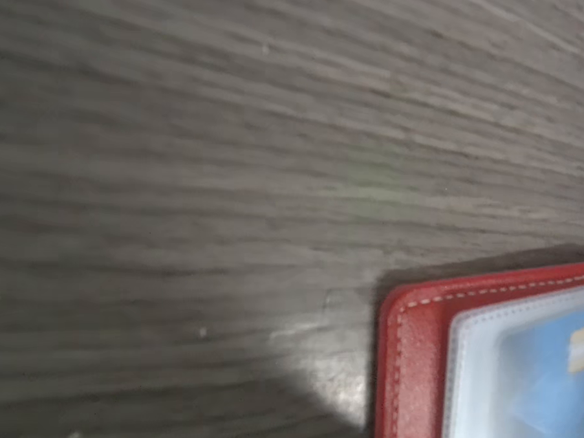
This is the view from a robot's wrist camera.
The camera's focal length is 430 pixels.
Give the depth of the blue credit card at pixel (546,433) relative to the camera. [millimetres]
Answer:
92 mm.
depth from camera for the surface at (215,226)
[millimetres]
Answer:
67 mm.
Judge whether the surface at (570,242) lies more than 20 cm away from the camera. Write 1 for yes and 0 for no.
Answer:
0
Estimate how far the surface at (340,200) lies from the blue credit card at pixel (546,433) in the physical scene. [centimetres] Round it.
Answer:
8 cm.
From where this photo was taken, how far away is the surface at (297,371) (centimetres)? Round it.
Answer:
8 cm.
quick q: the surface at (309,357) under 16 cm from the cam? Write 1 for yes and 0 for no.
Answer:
1
